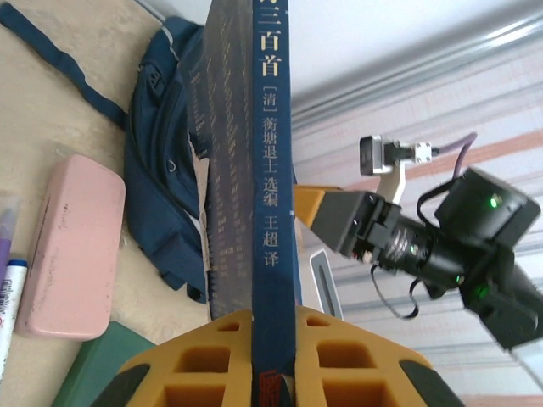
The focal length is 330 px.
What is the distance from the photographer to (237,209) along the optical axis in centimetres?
11.1

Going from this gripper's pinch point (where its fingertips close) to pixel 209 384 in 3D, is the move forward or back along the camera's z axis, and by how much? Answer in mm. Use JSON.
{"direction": "back", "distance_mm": 36}

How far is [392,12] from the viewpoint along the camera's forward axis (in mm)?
671

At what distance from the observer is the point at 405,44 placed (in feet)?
2.56

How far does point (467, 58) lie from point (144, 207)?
2.647 ft

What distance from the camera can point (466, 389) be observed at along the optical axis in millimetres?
708

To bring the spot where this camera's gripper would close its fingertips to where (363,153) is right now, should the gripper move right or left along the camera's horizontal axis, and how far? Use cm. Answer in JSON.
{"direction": "right", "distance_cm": 9.9}

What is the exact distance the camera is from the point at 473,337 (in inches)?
27.98

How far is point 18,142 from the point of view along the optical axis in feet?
0.96

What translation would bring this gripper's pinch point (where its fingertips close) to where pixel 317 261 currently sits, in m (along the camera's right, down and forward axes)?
(0.110, 0.100, 0.644)

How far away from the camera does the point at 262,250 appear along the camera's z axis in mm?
68

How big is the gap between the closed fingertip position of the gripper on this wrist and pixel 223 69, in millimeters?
87

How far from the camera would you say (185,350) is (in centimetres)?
7.1

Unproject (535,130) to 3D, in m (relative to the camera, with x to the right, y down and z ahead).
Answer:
(0.573, -0.152, 0.700)

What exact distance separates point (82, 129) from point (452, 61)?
2.662 feet

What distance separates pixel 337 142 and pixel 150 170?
63.1 centimetres

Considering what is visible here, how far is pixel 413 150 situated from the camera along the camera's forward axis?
320 mm

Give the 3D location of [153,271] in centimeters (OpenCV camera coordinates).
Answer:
(-13.6, 8.3, 39.0)

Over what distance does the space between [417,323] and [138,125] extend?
727 millimetres

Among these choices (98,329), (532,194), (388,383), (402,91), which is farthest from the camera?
(402,91)

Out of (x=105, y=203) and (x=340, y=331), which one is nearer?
(x=340, y=331)

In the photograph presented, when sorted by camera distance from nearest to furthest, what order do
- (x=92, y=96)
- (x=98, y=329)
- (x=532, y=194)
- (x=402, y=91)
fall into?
(x=98, y=329) → (x=92, y=96) → (x=532, y=194) → (x=402, y=91)

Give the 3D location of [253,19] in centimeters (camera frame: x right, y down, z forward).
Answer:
(-0.3, -4.3, 7.8)

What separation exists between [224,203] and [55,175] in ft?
0.83

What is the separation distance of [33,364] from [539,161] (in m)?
0.90

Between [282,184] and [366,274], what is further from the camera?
[366,274]
